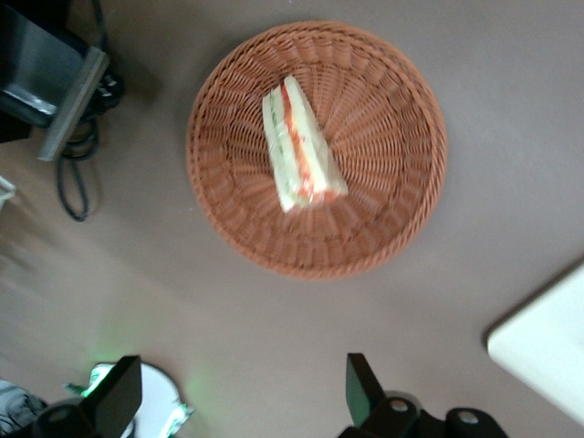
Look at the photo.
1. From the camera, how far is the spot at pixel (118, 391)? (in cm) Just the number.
12.4
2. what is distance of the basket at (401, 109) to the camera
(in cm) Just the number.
39.2
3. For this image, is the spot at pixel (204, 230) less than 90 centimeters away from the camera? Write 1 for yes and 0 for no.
1
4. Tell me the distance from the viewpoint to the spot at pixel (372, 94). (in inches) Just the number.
15.8
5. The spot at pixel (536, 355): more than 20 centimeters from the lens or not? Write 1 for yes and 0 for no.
1
